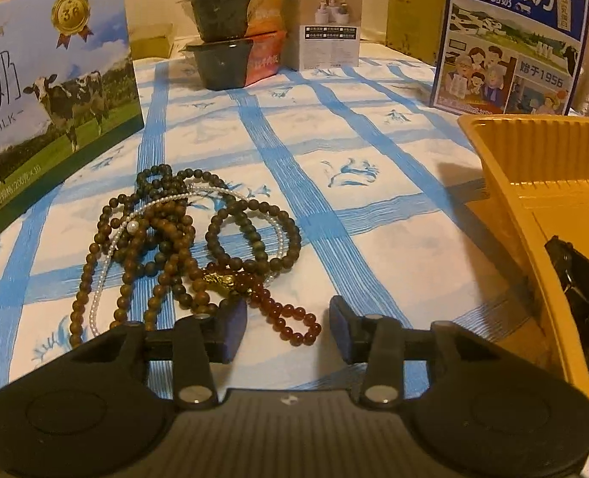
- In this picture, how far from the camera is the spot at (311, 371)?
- ~13.9 cm
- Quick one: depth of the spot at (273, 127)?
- ~33.0 cm
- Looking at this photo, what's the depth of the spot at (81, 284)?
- ~16.3 cm
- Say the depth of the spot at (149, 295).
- ~16.7 cm
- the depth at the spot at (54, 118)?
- ~22.0 cm
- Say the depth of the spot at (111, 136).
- ~29.5 cm
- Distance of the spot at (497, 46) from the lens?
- ~31.2 cm
